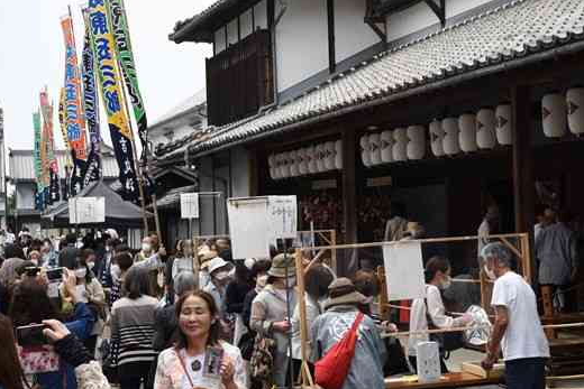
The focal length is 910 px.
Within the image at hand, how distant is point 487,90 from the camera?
11.8 meters

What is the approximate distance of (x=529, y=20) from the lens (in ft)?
39.8

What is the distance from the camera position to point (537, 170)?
16.0 meters

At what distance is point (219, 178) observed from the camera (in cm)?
2370

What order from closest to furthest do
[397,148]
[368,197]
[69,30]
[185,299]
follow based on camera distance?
[185,299], [397,148], [368,197], [69,30]

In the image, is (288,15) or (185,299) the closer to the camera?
(185,299)

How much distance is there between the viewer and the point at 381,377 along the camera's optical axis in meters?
6.85

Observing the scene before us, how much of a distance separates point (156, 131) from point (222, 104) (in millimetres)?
24535

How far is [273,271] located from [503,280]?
213 cm

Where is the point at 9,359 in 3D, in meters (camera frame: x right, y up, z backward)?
(-1.13, -0.66, -3.60)

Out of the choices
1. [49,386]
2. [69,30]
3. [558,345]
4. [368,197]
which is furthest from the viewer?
[69,30]

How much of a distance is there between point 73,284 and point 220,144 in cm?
1278

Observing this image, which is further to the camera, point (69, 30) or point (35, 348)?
point (69, 30)

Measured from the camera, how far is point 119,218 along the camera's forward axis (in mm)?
25283

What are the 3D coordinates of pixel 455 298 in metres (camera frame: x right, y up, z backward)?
(1.92, -1.23, -10.85)

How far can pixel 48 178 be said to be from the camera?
45.2 meters

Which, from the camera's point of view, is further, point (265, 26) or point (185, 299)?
point (265, 26)

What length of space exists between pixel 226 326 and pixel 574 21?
5.08 metres

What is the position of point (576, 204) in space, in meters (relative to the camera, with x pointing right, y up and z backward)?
(4.68, -0.17, -15.30)

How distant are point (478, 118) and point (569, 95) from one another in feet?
6.88

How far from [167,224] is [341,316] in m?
27.3

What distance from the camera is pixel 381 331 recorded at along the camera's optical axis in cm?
834

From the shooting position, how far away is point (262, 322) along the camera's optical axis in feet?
27.8
